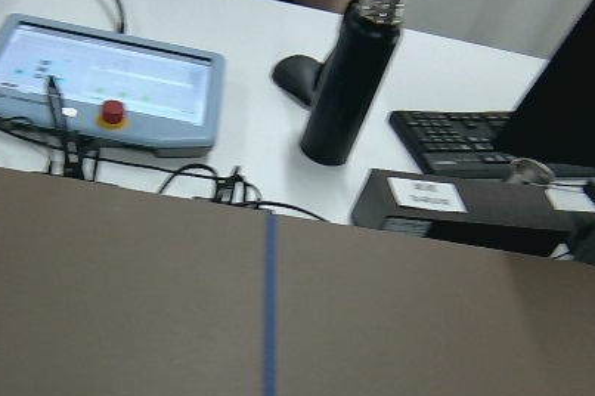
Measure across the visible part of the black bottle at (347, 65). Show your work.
Actual span ≈ 6.3 cm
Edges: (329, 57), (379, 79)
Span in pixels = √((379 - 329)² + (79 - 57)²) = 55 px
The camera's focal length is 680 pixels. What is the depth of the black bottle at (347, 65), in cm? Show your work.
Distance = focal length · actual span / span in pixels = 680 · 6.3 / 55 = 77.9 cm
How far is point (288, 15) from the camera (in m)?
1.137
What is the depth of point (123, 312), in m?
0.504
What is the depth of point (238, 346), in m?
0.506
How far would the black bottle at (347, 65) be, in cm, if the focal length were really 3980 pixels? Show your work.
Distance = focal length · actual span / span in pixels = 3980 · 6.3 / 55 = 455.9 cm
